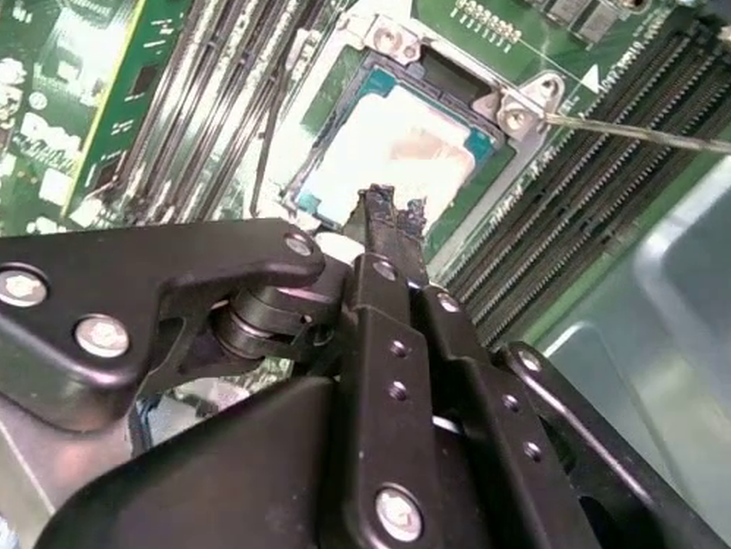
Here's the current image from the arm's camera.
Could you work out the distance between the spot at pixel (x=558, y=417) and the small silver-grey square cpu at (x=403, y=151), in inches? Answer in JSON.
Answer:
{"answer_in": 4.0}
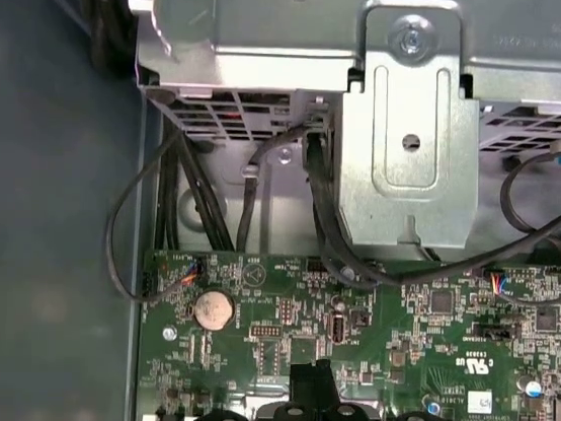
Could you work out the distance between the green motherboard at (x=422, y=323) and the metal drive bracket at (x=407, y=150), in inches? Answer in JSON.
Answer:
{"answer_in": 4.6}
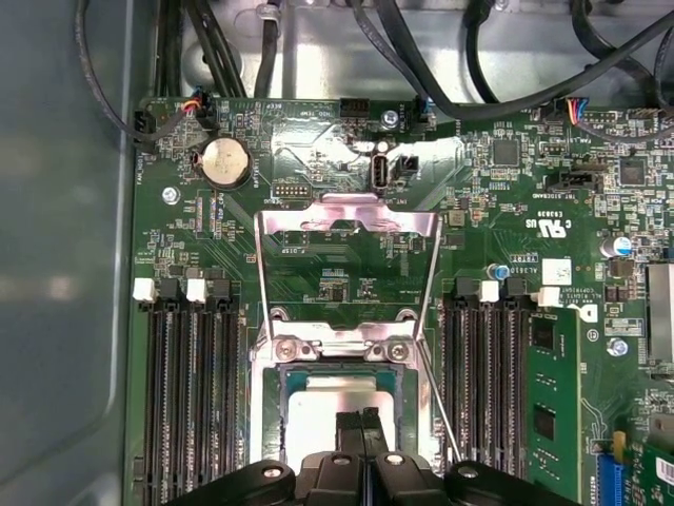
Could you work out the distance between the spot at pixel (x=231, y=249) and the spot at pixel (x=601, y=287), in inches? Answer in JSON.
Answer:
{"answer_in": 6.4}
